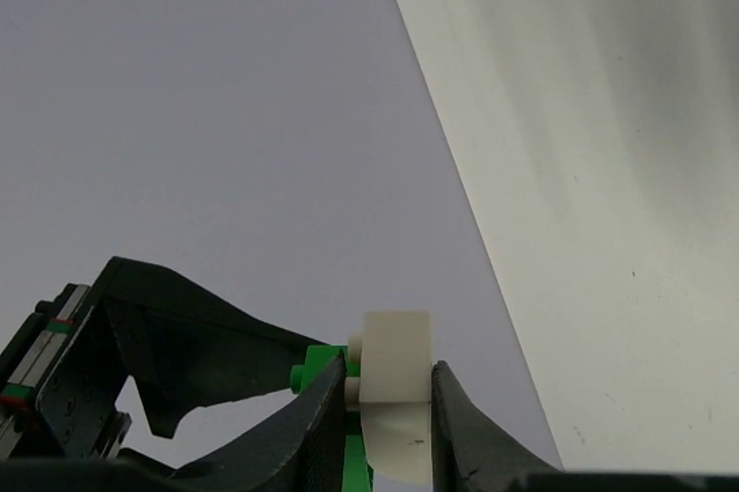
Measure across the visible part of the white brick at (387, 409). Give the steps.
Actual span: about 5.1 cm
Edge pixels: (387, 476), (389, 310)
Span in the image = sqrt((389 - 387)^2 + (476 - 310)^2) = 166 px
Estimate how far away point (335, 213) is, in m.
0.653
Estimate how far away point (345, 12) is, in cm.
59.7
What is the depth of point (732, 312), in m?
0.202
